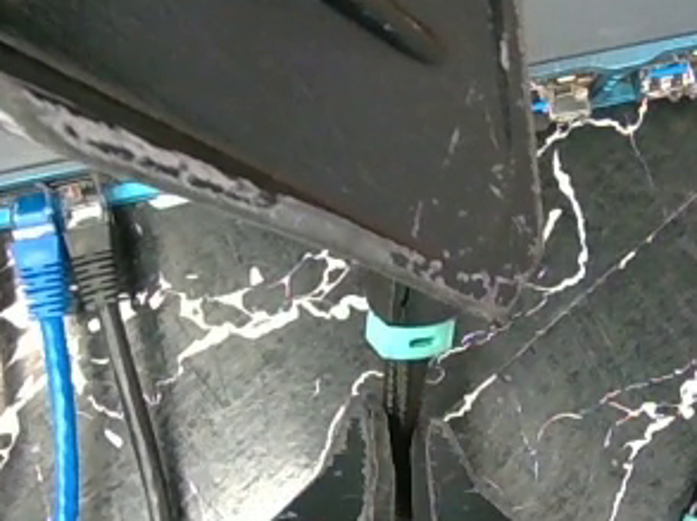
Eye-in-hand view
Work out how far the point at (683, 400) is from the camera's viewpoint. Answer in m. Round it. 0.26 m
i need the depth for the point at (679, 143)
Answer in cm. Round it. 27 cm
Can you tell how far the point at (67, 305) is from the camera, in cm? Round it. 26 cm
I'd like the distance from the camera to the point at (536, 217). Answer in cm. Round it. 12 cm
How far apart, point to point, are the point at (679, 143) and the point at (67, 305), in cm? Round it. 18 cm
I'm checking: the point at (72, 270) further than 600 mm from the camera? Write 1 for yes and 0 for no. 0
